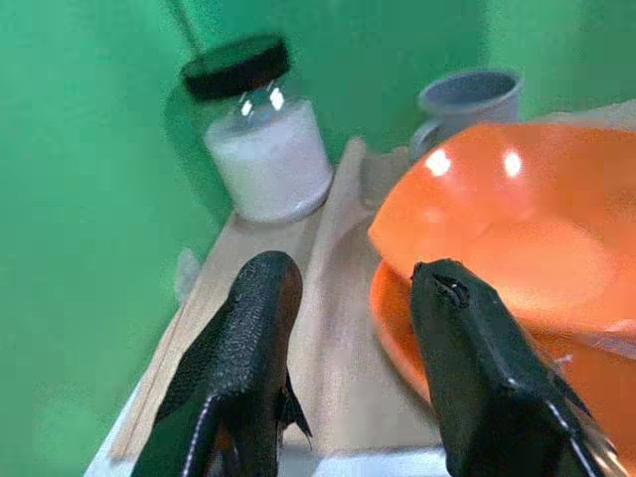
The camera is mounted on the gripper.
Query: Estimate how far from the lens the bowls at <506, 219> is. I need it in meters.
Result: roughly 0.302 meters
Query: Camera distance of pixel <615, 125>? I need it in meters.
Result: roughly 0.376 meters
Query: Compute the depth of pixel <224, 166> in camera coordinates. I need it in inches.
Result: roughly 14.6 inches
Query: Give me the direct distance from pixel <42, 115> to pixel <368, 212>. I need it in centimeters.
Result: roughly 25.7 centimeters
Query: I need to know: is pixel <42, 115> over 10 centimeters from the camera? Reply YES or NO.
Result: YES
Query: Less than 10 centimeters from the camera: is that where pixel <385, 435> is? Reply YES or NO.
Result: NO
